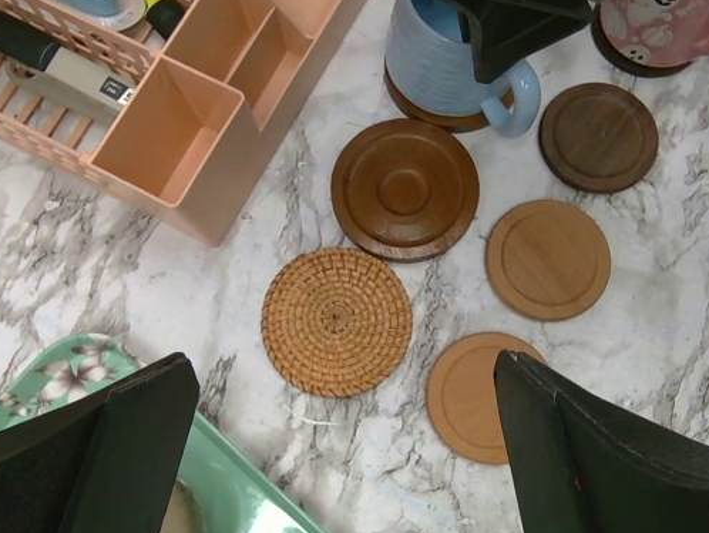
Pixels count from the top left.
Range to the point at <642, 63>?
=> The z-distance from the camera to the point at <642, 63> is 0.422 m.
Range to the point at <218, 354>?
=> The z-distance from the camera to the point at <218, 354> is 0.398 m.
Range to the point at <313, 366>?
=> The z-distance from the camera to the point at <313, 366> is 0.386 m.
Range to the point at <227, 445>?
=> The z-distance from the camera to the point at <227, 445> is 0.365 m.
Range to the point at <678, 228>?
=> The z-distance from the camera to the point at <678, 228> is 0.405 m.
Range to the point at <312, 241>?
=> The z-distance from the camera to the point at <312, 241> is 0.416 m.
